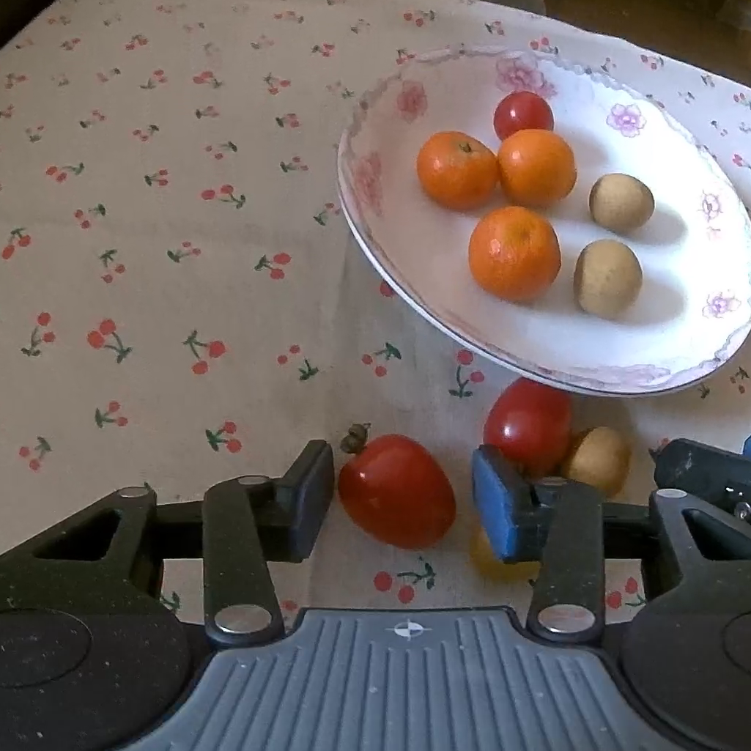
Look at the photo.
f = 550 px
If the large red tomato @ x=397, y=489 were moved halfway toward the tan fruit @ x=597, y=459, would it then be left of the tan fruit @ x=597, y=459 in the camera's view?
Answer: yes
From the camera's view, does putting your hand on the left side of the large red tomato @ x=397, y=489 and pushing move the large red tomato @ x=397, y=489 toward the tan fruit @ x=597, y=459?
Answer: yes
